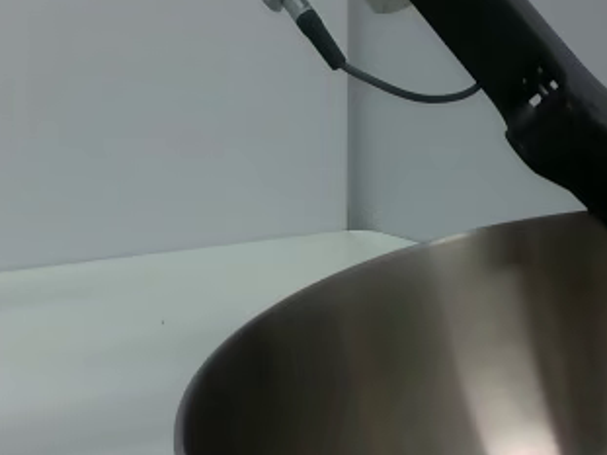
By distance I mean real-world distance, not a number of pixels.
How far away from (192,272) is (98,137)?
0.129 meters

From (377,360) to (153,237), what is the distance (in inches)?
21.86

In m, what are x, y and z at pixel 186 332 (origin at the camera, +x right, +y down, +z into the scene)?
(-0.070, 0.063, 0.704)

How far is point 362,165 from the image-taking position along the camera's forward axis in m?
1.011

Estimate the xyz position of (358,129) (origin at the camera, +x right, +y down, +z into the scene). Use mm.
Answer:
(46, -83, 1008)

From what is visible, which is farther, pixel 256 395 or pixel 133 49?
pixel 133 49

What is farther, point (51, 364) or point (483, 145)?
point (483, 145)

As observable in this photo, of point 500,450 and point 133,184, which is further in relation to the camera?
point 133,184

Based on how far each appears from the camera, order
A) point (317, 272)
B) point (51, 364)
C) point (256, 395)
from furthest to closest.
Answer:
point (317, 272) > point (51, 364) > point (256, 395)

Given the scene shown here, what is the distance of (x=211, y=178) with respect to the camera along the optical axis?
951 millimetres

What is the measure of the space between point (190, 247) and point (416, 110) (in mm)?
211

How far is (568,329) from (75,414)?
25.6 cm

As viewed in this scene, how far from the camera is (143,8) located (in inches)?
35.33

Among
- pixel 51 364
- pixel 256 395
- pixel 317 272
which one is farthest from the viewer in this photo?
pixel 317 272

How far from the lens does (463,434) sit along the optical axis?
397 mm

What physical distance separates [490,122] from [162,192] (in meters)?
0.260

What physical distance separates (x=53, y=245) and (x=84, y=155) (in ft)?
0.239

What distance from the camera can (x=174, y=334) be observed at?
0.699 m

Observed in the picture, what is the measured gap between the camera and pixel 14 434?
53.0 centimetres

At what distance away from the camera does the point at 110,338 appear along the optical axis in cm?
69.0

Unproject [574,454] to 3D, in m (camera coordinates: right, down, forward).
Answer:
(0.088, 0.074, 0.393)

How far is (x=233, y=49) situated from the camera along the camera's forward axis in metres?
0.941

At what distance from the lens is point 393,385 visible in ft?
1.308
